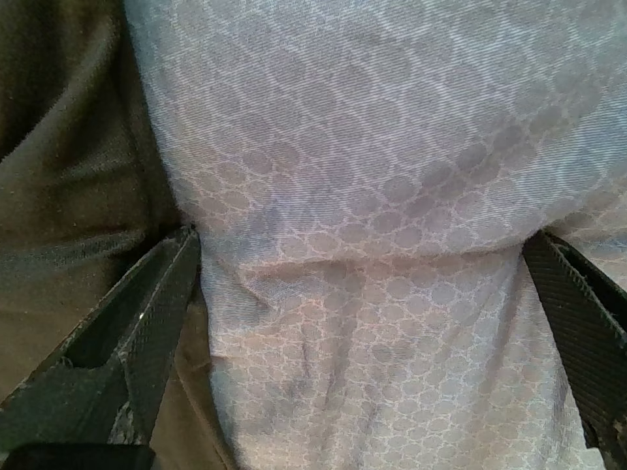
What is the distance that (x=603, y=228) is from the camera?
9.8cm

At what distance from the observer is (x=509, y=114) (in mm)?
84

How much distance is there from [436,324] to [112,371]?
0.298 feet

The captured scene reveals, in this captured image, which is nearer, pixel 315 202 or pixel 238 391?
pixel 315 202

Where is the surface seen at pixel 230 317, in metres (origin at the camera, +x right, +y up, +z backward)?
(-0.027, -0.026, -0.136)

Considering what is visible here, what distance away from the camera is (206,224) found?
118 mm

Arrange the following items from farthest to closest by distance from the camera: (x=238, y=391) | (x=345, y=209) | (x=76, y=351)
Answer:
(x=238, y=391)
(x=345, y=209)
(x=76, y=351)

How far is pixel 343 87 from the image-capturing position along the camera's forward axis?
0.09 m

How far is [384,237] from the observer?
0.10 m

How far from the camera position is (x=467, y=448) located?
152 mm

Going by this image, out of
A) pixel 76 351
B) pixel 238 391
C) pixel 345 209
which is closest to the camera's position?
pixel 76 351

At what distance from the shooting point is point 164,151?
106mm

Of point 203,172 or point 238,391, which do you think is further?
point 238,391

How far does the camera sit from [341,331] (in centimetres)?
13.5

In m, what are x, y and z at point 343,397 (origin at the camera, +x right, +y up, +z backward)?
(0.011, -0.059, -0.153)

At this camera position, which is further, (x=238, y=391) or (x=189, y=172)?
(x=238, y=391)

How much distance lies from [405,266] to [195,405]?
99mm

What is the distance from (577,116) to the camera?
0.08 m

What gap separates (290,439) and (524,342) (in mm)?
102

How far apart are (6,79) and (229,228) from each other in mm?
58

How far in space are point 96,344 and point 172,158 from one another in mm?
50

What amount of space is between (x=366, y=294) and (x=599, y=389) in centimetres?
6.2

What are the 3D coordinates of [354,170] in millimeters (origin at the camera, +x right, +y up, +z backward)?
(9, 15, -97)
